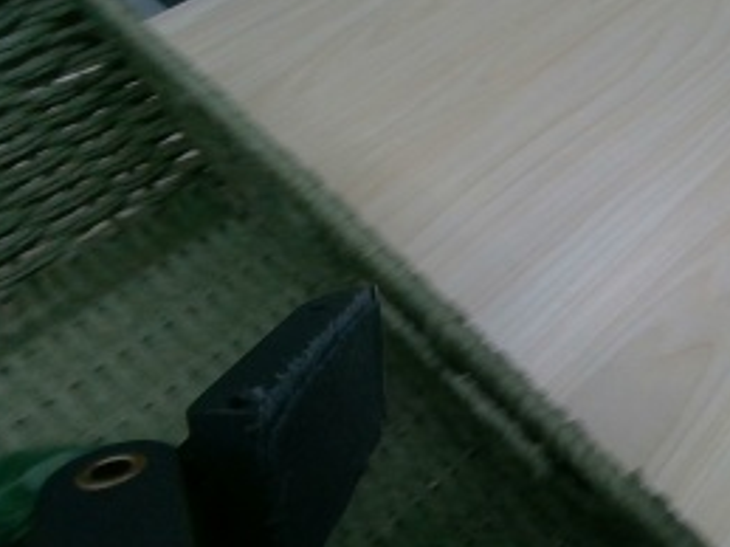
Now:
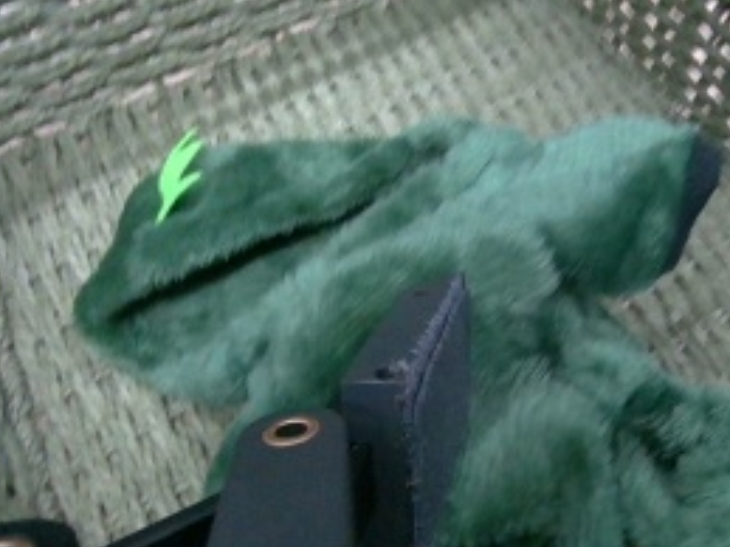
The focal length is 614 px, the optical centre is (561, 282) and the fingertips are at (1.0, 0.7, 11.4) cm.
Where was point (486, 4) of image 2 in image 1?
[185, 240]
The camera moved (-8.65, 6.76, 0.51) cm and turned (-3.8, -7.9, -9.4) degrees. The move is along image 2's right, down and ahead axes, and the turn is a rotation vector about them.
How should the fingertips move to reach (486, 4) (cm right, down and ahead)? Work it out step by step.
Same point in image 1: (185, 240)
Lens distortion: small
Without the rotation = (185, 240) rotated by (3.8, 7.9, 9.4) degrees = (304, 153)
Shift in x = 304 - 486 = -182 px
Pixels from centre = 304 - 561 = -257 px
Depth = (focal length × move right - pixels from centre × move ahead) / shift = (614 × (-8.65) - (-257) × 0.51) / (-182) = (-5311.1 - (-131.07)) / (-182) = -5180.03 / (-182) = 28.5 cm
Right of the camera = (x - centre x) × depth / focal length = (486 - 561) × 28.5 / 614 = -3.5 cm
Down from the camera = (y - centre y) × depth / focal length = (4 - 282) × 28.5 / 614 = -12.9 cm
From the fingertips = (right, down, depth) - fingertips = (-3.5, -12.9, 28.5) - (1.0, 0.7, 11.4) = (-4.5, -13.6, 17.1) cm
Between the fingers? no
